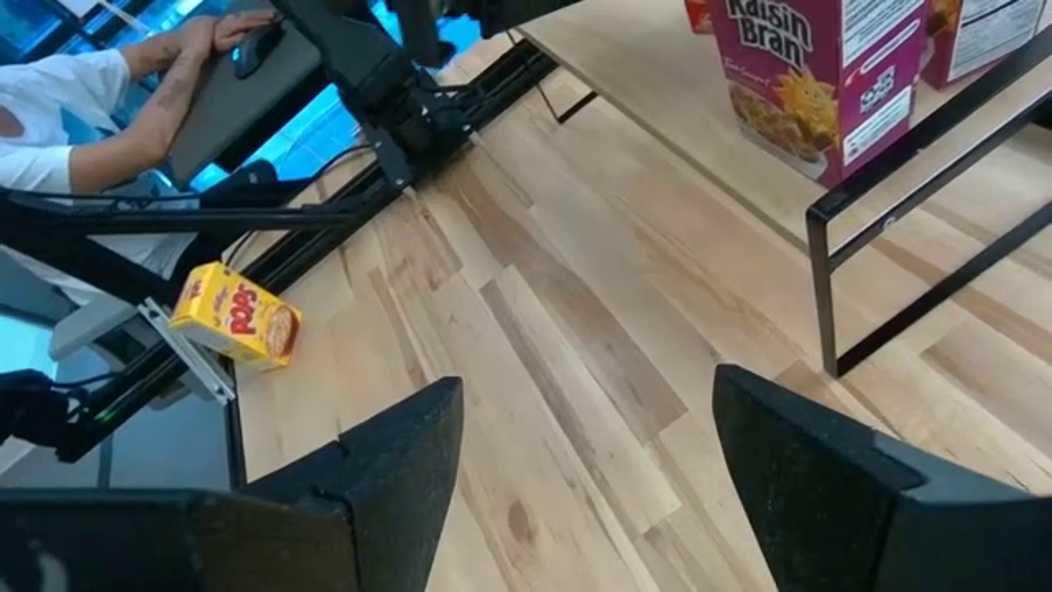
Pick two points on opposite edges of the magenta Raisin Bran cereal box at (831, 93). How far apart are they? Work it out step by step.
True size ≈ 8.0 cm
Edges: (730, 93), (913, 93)
Size in pixels = 913 − 730 = 183 px
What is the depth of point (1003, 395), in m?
0.31
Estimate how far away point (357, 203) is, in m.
0.68
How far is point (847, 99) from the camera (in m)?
0.21
